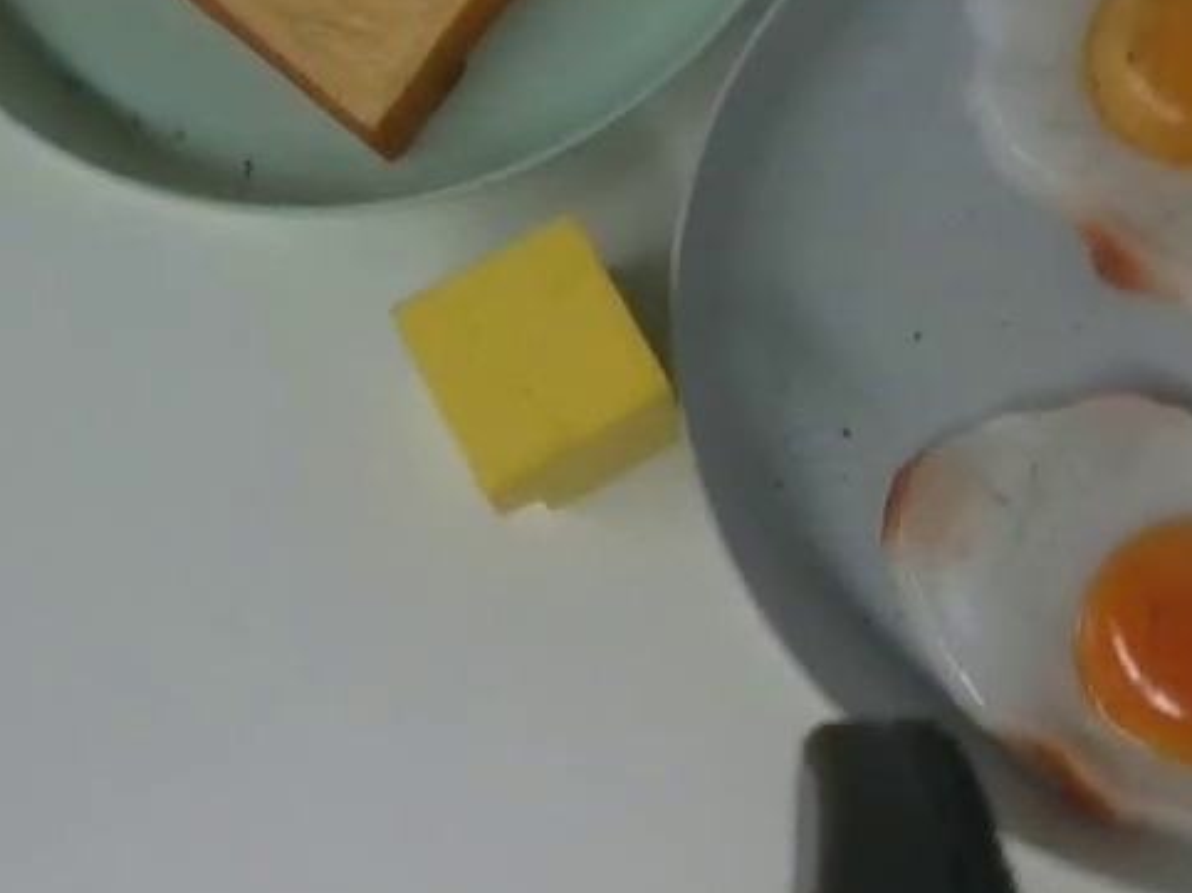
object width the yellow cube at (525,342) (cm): 3.4
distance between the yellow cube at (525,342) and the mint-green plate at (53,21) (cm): 12.3
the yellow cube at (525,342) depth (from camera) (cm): 36.4
